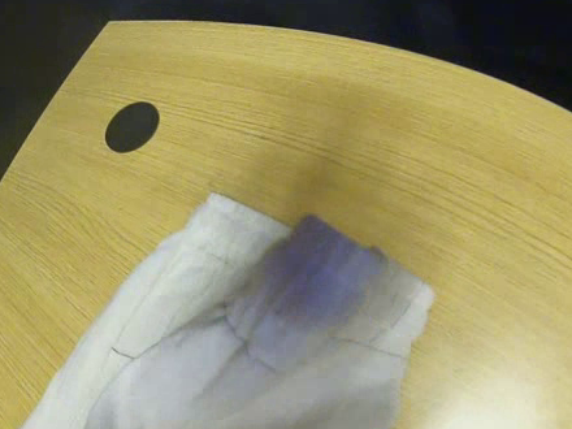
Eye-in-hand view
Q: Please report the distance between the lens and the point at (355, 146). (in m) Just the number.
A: 0.274
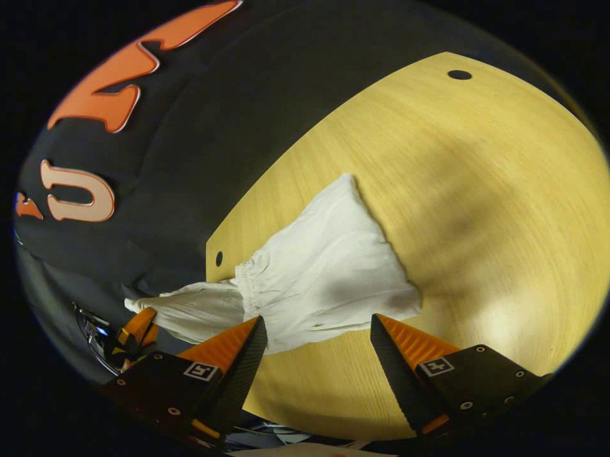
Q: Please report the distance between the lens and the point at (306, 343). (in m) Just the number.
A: 0.286
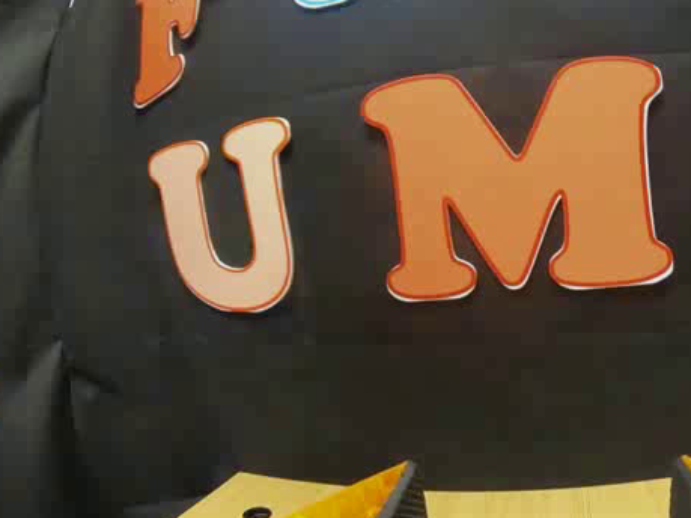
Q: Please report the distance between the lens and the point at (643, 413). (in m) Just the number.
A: 0.530
